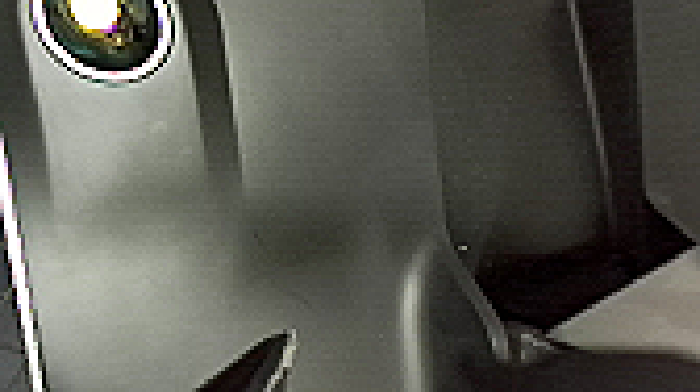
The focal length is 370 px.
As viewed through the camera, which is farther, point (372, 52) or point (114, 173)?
point (372, 52)

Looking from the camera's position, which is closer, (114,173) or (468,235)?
(114,173)

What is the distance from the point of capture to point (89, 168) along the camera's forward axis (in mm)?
171

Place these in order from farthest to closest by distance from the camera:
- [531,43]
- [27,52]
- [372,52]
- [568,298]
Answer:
[531,43]
[568,298]
[372,52]
[27,52]

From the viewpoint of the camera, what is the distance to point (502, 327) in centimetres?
20.2

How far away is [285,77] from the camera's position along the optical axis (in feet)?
0.659

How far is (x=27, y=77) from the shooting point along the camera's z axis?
6.26 inches

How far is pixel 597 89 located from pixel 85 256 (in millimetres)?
387

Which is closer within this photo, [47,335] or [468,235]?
[47,335]

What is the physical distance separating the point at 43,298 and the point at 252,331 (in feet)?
0.315

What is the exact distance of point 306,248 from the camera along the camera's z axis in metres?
0.208

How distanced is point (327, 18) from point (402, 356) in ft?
0.664

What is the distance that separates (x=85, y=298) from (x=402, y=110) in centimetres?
19.3

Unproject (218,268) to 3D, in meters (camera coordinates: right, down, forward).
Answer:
(-0.065, 0.033, 0.193)

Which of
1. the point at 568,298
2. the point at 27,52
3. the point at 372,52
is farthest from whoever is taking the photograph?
the point at 568,298

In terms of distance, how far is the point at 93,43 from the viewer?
0.158 m

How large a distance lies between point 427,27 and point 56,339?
11.59 inches

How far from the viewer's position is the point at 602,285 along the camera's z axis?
0.919ft

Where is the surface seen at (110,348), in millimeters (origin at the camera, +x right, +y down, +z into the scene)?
(-112, 69, 178)

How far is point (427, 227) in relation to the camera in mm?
232

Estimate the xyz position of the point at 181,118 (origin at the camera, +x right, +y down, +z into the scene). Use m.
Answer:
(-0.079, -0.042, 0.181)

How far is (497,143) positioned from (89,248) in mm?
273

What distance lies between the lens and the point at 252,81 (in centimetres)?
19.5
